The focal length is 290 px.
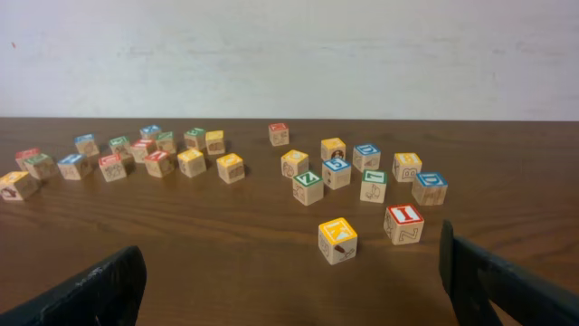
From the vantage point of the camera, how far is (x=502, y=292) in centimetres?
6.9

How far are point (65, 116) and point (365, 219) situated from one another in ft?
2.440

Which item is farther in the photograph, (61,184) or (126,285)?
(61,184)

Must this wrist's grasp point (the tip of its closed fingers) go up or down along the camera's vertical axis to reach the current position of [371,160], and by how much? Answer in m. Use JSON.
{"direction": "up", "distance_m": 0.036}

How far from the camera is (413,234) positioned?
315mm

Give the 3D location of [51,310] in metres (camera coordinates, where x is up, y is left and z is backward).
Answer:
(-0.031, 0.050, -0.061)

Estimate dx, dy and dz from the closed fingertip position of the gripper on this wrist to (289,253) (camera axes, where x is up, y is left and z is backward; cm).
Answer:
(-6.4, -0.4, -22.3)

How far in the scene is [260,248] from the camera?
32.5 cm

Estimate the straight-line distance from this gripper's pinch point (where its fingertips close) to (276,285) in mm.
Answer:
207

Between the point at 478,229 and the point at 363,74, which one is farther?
the point at 363,74

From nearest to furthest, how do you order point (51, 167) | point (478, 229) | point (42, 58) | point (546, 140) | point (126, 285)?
point (126, 285) → point (478, 229) → point (51, 167) → point (546, 140) → point (42, 58)

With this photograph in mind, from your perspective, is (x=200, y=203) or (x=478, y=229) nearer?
(x=478, y=229)

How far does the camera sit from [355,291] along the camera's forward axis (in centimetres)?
27.5

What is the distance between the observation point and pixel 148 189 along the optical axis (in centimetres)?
43.0

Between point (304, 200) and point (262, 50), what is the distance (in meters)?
0.332

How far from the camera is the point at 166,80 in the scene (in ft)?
2.049

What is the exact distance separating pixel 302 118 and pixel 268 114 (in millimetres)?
74

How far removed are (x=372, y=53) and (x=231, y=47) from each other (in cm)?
27.1

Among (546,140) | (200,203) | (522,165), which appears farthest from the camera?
(546,140)

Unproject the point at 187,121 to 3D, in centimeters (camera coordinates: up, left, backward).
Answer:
(8.7, 21.6, -64.1)

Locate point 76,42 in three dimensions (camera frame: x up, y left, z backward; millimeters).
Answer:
(251, 441, -609)

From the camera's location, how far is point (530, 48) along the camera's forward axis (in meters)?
0.508

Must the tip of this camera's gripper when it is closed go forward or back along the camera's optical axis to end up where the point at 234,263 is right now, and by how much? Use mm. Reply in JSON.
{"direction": "forward", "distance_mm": 214}

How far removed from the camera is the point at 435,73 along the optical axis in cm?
54.8

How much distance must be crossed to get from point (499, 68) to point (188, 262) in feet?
1.987

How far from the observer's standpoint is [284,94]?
1.991ft

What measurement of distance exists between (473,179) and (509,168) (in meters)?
0.072
